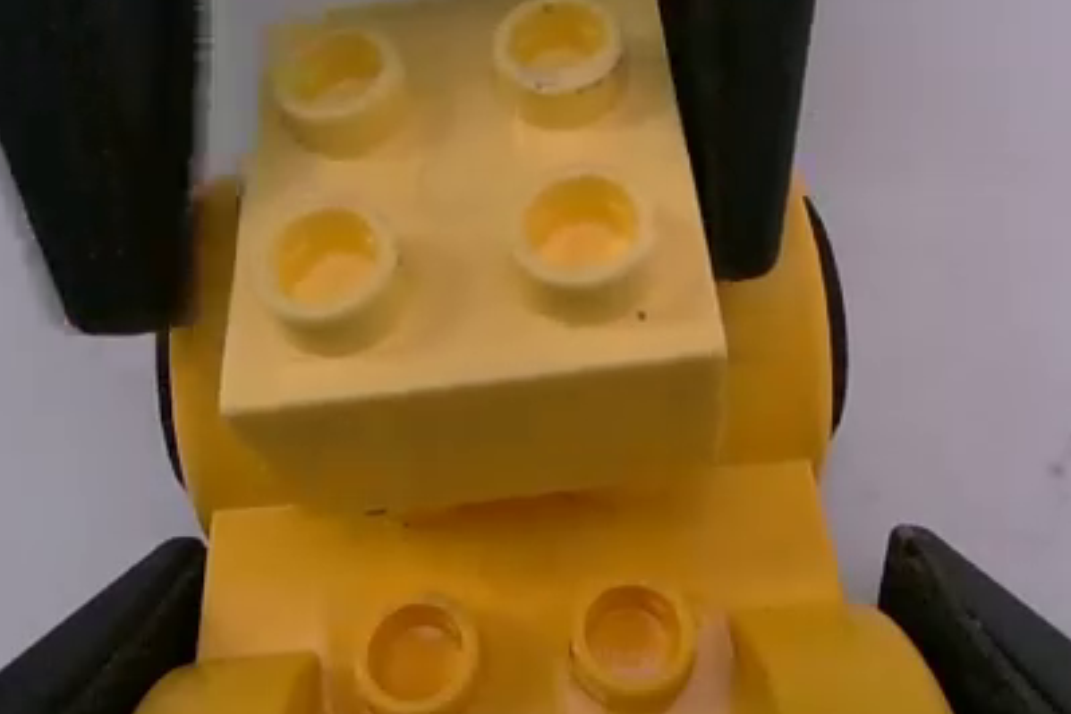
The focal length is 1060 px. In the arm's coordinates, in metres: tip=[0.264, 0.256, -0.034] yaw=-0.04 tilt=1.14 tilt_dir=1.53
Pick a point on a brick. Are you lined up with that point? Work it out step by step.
Brick: pixel (471, 226)
Spot straight below the gripper: (547, 594)
Offset right in the image ≈ -0.004 m
Offset up in the image ≈ 0.012 m
Image right, in the arm's axes = (cos(yaw), sin(yaw)) = (cos(-0.04), sin(-0.04)) = (0.999, -0.040)
Image up, in the arm's axes = (-sin(yaw), cos(yaw)) = (0.040, 0.999)
Move = offset right × image right + offset up × image up = -0.004 × (0.999, -0.040) + 0.012 × (0.040, 0.999) = (-0.004, 0.012) m
Goal = tip + move = (0.264, 0.256) + (-0.004, 0.012) = (0.260, 0.268) m
Length of the move = √((-0.004)² + 0.012²) = 0.013 m
Lined up (within 0.02 m)? 0.013 < 0.02, so yes
